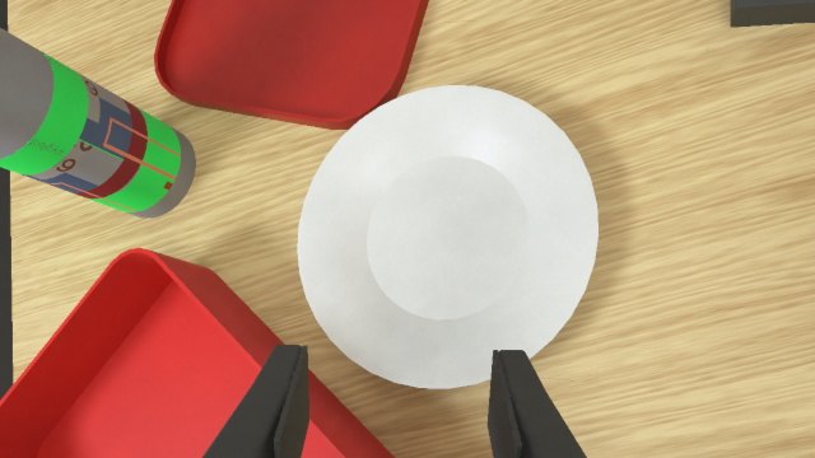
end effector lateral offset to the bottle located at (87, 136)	16.0 centimetres to the left.
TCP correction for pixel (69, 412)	20.1 centimetres to the left / 13.8 centimetres down.
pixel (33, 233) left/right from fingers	25.0 centimetres to the left.
